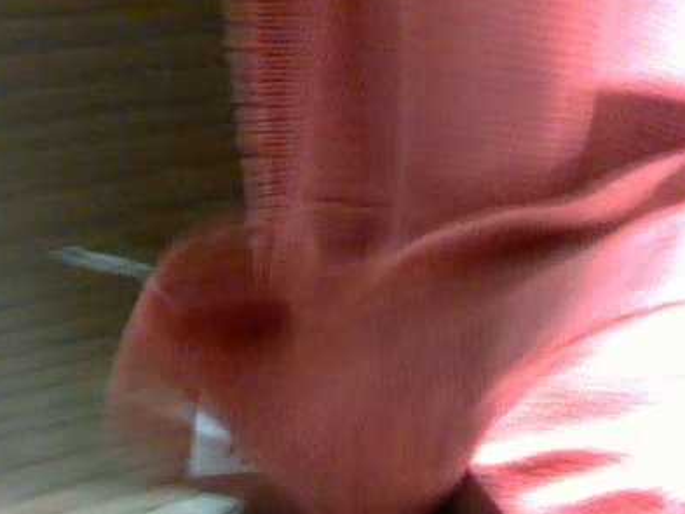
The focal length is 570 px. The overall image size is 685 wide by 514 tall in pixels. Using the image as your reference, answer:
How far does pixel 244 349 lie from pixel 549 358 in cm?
5.2

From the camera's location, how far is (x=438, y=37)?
0.237 ft

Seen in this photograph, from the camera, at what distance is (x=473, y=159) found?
80mm

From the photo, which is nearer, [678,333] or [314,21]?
[314,21]

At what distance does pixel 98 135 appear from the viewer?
72 millimetres

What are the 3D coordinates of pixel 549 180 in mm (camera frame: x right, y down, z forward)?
(32, -12, 84)

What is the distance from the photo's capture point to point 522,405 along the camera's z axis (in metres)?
0.099

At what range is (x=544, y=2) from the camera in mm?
73

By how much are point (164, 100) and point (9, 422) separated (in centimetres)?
5.1

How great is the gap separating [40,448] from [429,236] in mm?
66

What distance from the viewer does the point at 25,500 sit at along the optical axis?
0.088 meters

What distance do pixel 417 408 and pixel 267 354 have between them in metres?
0.027

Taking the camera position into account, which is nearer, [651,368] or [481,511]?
[481,511]

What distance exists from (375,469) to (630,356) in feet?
0.174

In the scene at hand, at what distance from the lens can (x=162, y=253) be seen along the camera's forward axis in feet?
0.256

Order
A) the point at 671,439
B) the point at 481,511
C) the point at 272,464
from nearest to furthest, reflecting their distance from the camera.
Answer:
the point at 481,511, the point at 272,464, the point at 671,439

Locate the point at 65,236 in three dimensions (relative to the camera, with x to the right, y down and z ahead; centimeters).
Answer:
(-3.6, -0.3, 7.5)

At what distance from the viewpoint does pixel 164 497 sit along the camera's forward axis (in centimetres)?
9.2

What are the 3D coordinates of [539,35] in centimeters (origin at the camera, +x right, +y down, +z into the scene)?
(2.6, -3.0, 7.5)

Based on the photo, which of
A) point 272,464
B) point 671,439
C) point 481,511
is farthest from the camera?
point 671,439

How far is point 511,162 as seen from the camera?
82mm

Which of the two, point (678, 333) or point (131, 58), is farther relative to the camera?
point (678, 333)
